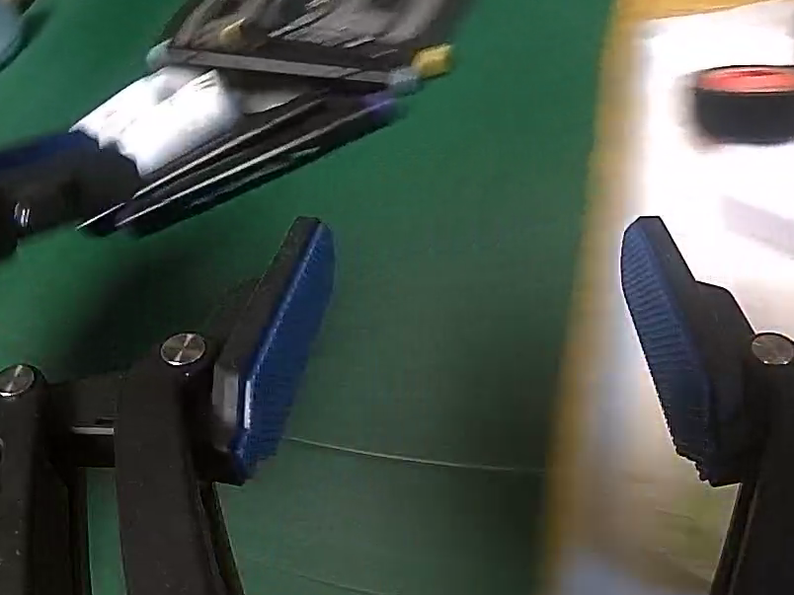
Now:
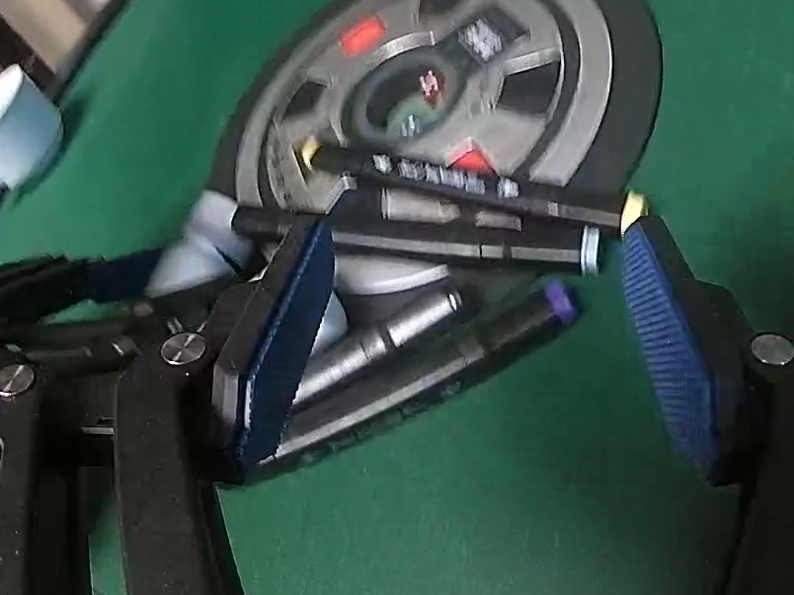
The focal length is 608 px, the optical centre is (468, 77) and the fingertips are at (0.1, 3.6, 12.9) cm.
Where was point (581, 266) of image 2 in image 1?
[388, 89]
